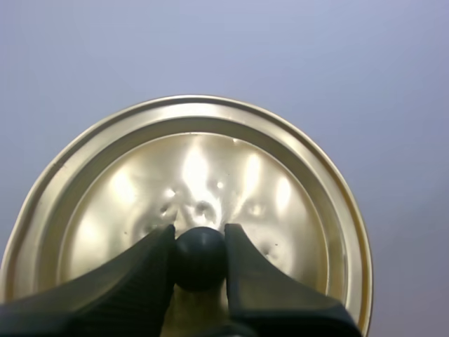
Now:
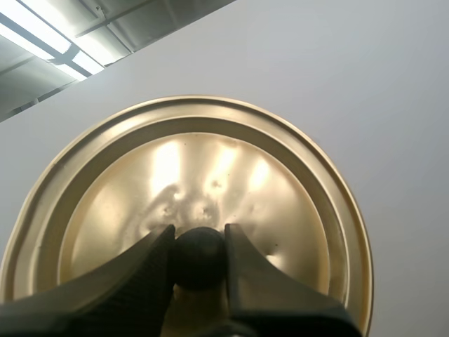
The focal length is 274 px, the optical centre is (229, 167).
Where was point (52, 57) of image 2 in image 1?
out of view
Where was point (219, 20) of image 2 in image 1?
out of view
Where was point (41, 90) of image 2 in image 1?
out of view
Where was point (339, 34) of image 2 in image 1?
out of view
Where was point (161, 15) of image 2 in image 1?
out of view
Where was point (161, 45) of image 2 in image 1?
out of view
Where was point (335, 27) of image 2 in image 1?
out of view
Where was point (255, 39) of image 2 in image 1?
out of view
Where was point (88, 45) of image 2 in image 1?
out of view
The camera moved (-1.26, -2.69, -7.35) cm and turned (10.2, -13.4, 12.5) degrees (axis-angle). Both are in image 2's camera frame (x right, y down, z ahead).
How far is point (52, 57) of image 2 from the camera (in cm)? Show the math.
Match in image 1: out of view, so can't triangulate
Depth by eye ≈ 221.6 cm
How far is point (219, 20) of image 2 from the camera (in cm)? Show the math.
Match in image 1: out of view, so can't triangulate
Depth by eye ≈ 30.2 cm
